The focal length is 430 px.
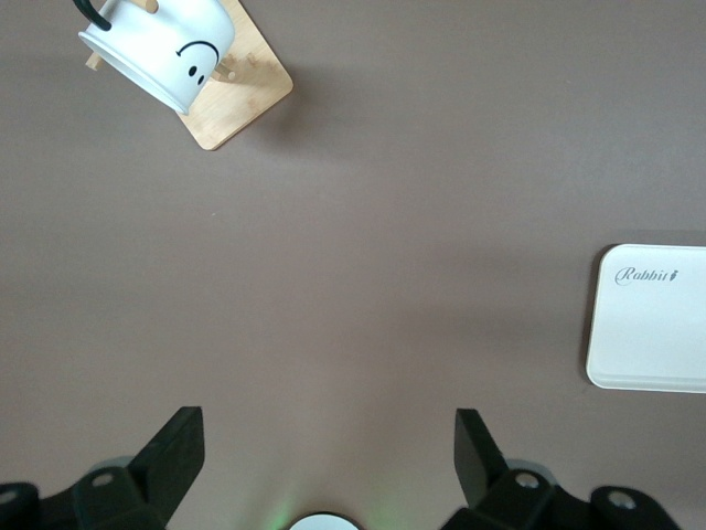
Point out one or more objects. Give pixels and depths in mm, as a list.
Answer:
- cup [167,45]: 323 mm

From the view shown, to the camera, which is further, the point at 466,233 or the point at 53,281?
the point at 53,281

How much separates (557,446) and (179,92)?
0.714 meters

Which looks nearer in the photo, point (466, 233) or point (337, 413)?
point (466, 233)

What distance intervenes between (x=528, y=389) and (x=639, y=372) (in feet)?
0.544

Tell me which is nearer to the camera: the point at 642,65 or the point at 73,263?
the point at 642,65

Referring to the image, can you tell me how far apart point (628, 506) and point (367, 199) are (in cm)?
55.4

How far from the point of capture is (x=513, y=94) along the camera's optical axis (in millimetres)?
587

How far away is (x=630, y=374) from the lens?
64.7 cm

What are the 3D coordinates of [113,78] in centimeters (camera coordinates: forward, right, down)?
(61.0, -35.1, -27.5)

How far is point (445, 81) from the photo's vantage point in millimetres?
588

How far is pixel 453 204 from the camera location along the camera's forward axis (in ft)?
2.029

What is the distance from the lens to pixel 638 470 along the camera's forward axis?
0.679m

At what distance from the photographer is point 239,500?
2.377 feet

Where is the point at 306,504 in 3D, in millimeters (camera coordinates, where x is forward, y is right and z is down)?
(719, -85, 396)

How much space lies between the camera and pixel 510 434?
678 millimetres

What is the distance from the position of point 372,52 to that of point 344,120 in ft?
0.323

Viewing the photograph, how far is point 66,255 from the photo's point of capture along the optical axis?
2.165 feet
